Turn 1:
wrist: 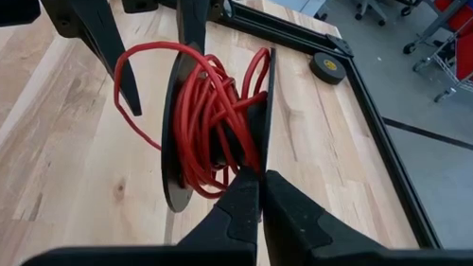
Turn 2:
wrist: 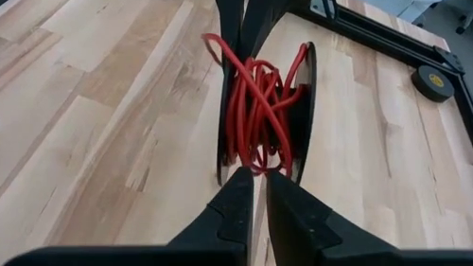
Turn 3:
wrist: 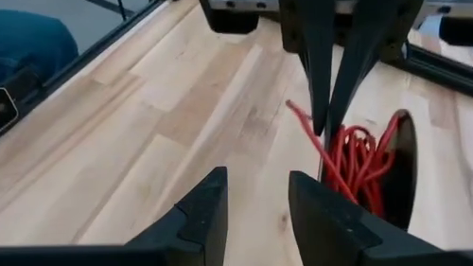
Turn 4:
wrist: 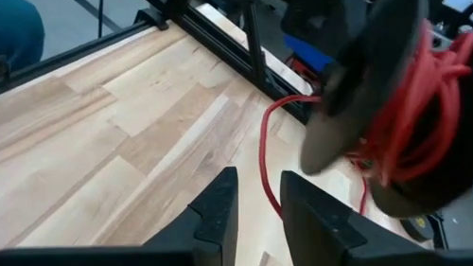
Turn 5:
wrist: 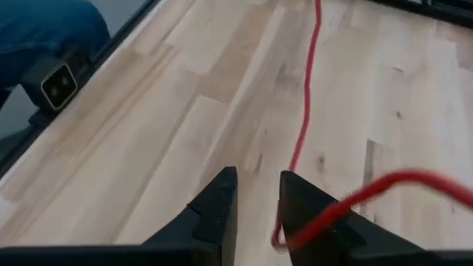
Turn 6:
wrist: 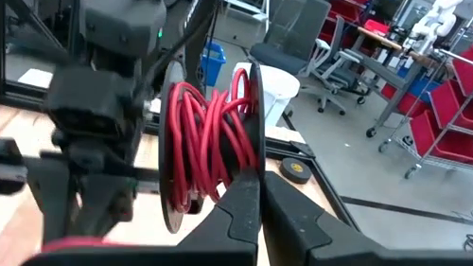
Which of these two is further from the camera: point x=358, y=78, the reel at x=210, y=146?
Point x=358, y=78.
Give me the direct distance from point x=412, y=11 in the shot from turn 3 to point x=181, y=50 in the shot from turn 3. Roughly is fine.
0.36 metres.
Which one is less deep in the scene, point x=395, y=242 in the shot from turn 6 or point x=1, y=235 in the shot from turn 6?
Point x=1, y=235 in the shot from turn 6.
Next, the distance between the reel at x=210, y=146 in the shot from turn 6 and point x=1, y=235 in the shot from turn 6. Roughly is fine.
0.41 metres.
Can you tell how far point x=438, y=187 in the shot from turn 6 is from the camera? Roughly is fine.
2.94 metres.
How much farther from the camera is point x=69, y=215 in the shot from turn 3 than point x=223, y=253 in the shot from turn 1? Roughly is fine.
0.25 metres.
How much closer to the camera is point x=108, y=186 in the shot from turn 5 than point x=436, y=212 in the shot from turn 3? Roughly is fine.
0.06 metres.
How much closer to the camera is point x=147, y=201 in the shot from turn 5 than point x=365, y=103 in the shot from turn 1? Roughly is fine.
0.29 metres.
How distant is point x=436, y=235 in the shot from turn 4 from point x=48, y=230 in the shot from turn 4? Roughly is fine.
0.71 metres.
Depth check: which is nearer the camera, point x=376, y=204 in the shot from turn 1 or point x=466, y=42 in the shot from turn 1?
Point x=376, y=204 in the shot from turn 1.
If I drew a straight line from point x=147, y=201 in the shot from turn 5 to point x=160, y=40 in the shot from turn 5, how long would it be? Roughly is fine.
0.25 metres.
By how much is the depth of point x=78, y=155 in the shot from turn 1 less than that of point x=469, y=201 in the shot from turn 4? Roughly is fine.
2.69 metres.
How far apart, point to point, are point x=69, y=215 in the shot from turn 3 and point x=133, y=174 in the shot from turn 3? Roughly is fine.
0.07 metres.
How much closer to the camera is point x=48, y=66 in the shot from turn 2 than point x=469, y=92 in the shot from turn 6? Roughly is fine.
2.23 metres.
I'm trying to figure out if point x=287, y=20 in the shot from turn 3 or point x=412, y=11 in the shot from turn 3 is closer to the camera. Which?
Point x=412, y=11 in the shot from turn 3.
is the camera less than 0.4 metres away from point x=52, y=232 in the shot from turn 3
Yes.
